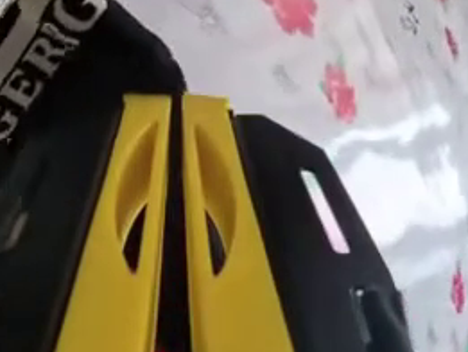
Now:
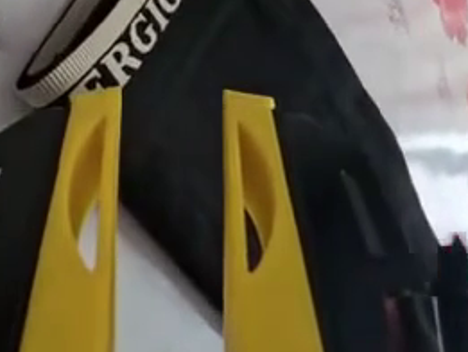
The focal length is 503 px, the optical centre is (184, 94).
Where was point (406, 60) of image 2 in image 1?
[231, 63]
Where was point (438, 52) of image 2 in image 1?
[275, 50]
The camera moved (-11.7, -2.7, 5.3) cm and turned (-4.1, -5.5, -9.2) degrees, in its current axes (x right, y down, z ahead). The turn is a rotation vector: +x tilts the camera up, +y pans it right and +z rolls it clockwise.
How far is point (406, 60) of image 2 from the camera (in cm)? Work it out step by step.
Same point in image 1: (231, 63)
Lens distortion: too large to triangulate
Depth by eye ≈ 48.7 cm
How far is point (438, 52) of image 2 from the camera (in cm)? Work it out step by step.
Same point in image 1: (275, 50)
Lens distortion: too large to triangulate
Depth by eye ≈ 55.3 cm
